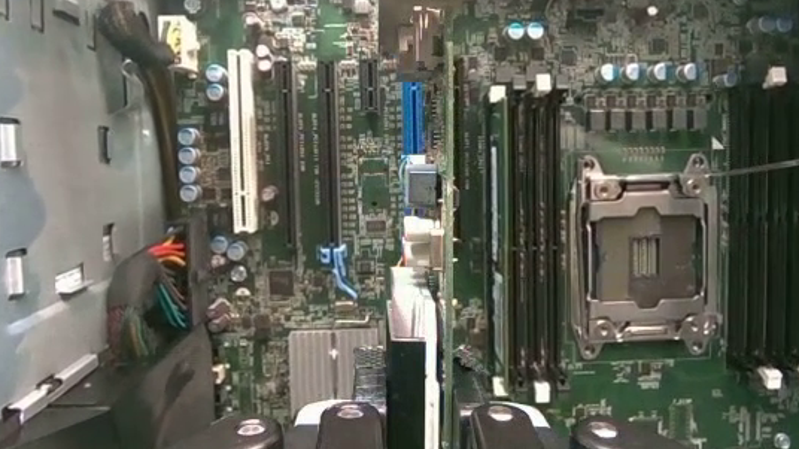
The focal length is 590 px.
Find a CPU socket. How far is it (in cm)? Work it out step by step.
Location: (643, 245)
Opposite edges: (641, 175), (644, 341)
Span in pixels = sqrt((644 - 641)^2 + (341 - 175)^2) = 166 px
True span: about 8.3 cm
Distance = focal length * true span / span in pixels = 590 * 8.3 / 166 = 29.5 cm
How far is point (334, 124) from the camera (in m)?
0.28
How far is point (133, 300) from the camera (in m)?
0.22
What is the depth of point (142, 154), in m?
0.26
